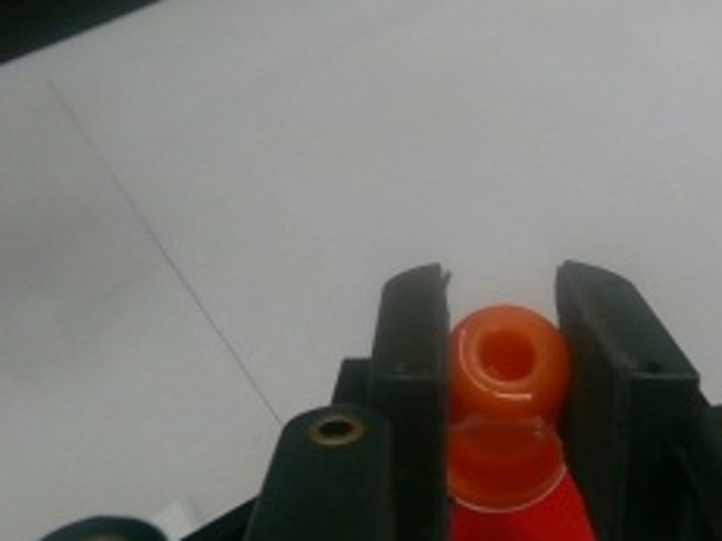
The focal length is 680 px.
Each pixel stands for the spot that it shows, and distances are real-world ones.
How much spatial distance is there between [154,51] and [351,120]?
5.97 inches

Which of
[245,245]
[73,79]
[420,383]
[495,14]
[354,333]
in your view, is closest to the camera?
[420,383]

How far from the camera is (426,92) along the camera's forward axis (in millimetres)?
305

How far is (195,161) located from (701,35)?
23.1 centimetres

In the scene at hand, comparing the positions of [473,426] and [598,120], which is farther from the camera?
[598,120]

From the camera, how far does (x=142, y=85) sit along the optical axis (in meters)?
0.368

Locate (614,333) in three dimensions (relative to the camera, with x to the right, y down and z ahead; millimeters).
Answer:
(31, 8, 79)

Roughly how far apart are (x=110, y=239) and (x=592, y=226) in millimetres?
184

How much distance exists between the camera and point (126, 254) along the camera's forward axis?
27.1 cm

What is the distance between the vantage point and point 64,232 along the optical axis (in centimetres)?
29.0

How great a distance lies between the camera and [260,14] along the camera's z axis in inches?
15.74

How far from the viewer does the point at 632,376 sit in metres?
0.070

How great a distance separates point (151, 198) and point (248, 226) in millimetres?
53

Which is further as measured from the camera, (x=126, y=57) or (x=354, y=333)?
(x=126, y=57)

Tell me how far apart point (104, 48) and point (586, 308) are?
1.280 ft

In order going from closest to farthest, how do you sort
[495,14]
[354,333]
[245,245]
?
1. [354,333]
2. [245,245]
3. [495,14]

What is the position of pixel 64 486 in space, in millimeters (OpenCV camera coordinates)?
(-83, 61, 201)

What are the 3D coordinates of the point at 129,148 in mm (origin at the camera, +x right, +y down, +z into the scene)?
(-104, -56, 326)

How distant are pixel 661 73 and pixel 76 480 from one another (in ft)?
0.859

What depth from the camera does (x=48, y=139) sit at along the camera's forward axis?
1.146 feet

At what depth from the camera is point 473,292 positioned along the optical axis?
21.5cm

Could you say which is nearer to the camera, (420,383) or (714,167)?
(420,383)

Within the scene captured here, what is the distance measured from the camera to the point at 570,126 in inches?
10.36
